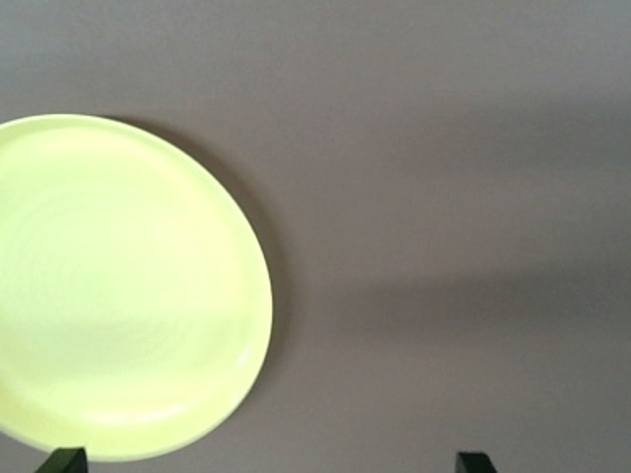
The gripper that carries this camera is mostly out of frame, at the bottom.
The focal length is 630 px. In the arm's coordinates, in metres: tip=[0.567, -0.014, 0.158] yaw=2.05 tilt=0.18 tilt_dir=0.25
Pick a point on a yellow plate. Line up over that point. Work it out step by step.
Yellow plate: pixel (87, 293)
Spot straight below the gripper: (306, 271)
Offset right in the image ≈ -0.111 m
Offset up in the image ≈ -0.010 m
Image right, in the arm's axes = (cos(yaw), sin(yaw)) = (cos(2.05), sin(2.05)) = (-0.461, 0.887)
Image up, in the arm's axes = (-sin(yaw), cos(yaw)) = (-0.887, -0.461)
Move = offset right · image right + offset up · image up = -0.111 · (-0.461, 0.887) + (-0.010) · (-0.887, -0.461) = (0.060, -0.094) m
Target = tip + move = (0.567, -0.014) + (0.060, -0.094) = (0.627, -0.108) m
Distance to move = √(0.060² + (-0.094)²) = 0.112 m
Lined up before the move (within 0.02 m)? 0.112 ≥ 0.02, so no
